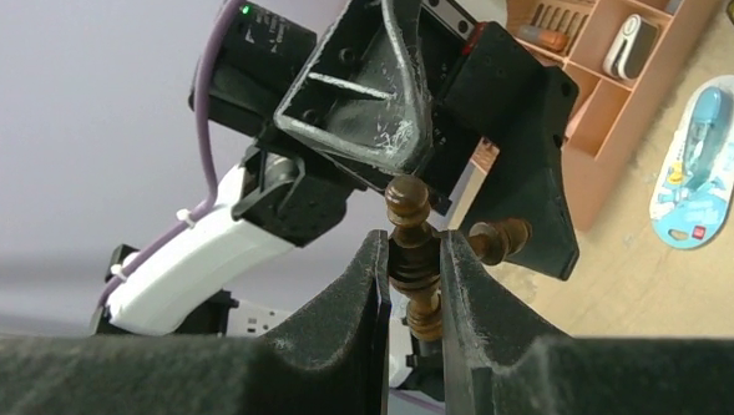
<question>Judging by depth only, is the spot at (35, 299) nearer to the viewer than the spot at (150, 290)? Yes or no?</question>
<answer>No.</answer>
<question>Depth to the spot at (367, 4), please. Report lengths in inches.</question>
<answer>8.7 inches.</answer>
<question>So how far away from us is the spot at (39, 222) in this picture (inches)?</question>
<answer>30.6 inches.</answer>
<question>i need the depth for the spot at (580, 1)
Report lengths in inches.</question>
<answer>26.3 inches.</answer>
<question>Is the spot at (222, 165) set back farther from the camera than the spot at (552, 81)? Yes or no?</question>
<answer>Yes.</answer>
